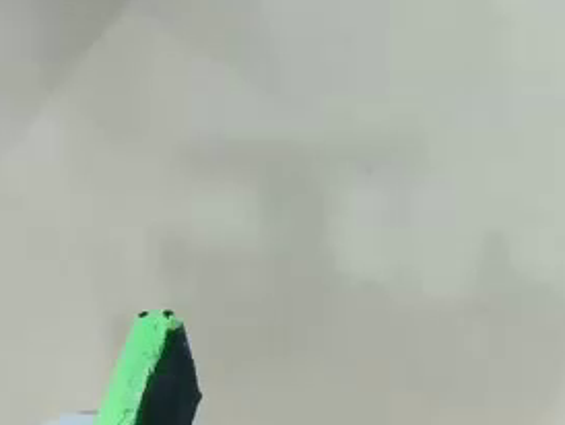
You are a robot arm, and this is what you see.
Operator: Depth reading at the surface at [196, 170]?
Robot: It's roughly 0.248m from the lens.
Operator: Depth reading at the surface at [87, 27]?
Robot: Roughly 0.248m from the viewpoint.
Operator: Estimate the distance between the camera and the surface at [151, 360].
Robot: Roughly 0.122m from the viewpoint.
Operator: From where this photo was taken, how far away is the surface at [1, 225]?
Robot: The depth is 0.249m.
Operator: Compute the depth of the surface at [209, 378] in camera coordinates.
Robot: Depth: 0.249m.
